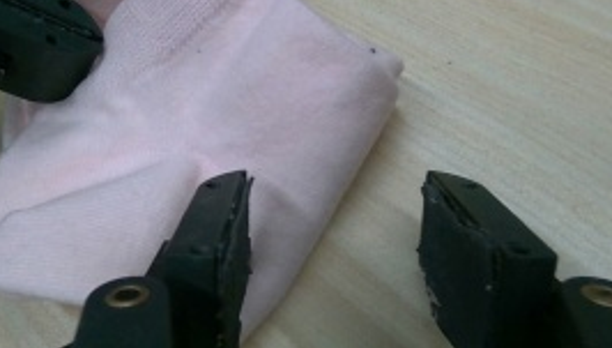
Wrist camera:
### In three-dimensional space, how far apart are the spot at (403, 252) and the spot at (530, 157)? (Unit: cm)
3.7 cm.

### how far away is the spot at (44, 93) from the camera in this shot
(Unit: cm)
12.4 cm.

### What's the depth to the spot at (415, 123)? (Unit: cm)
12.6 cm.

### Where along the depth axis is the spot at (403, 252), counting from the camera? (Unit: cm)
11.3 cm.

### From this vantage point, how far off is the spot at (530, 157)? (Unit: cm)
11.6 cm.

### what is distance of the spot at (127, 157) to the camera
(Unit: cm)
10.2 cm.

